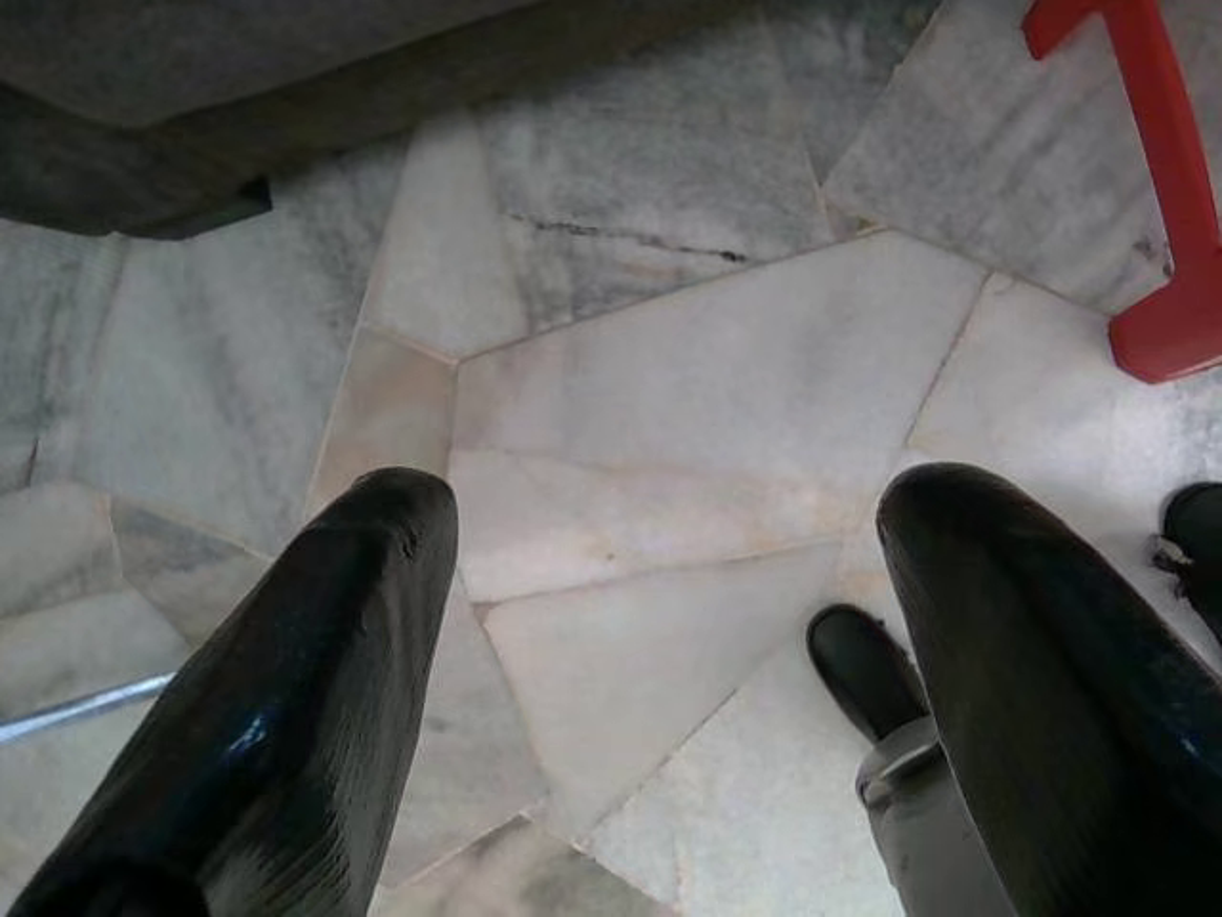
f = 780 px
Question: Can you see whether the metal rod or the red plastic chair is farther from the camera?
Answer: The metal rod

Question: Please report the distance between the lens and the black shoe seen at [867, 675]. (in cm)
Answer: 62.4 centimeters

